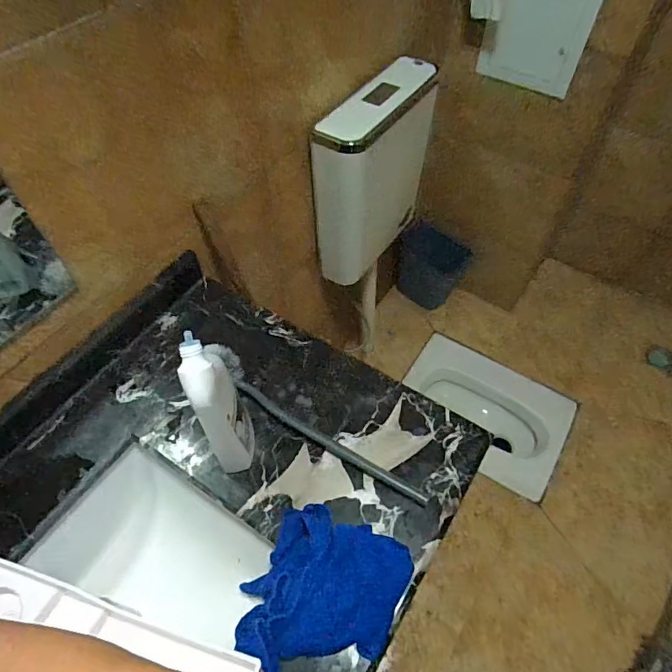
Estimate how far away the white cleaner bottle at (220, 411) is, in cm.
53.1
